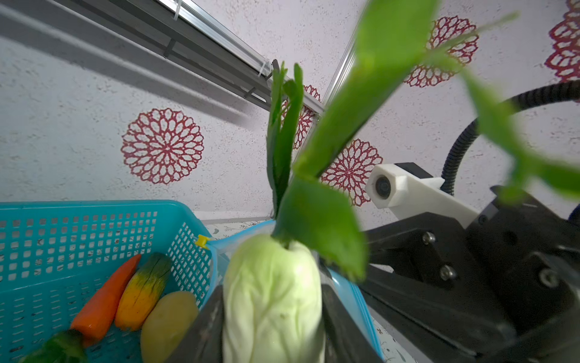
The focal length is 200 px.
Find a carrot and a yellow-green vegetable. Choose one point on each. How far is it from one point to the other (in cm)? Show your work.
Carrot: pixel (105, 295), depth ≈ 26.9 cm
Yellow-green vegetable: pixel (143, 292), depth ≈ 28.3 cm
Offset across the image ≈ 4.2 cm
Depth offset = 28.3 − 26.9 = 1.4 cm
Straight-line distance = √(offset across the image² + depth offset²) = √(4.2² + 1.4²) = 4.4 cm
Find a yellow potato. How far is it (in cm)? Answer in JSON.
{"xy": [168, 324], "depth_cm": 25.7}
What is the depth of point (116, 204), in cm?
32.3
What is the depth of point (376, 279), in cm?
10.4
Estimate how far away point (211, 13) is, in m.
0.391
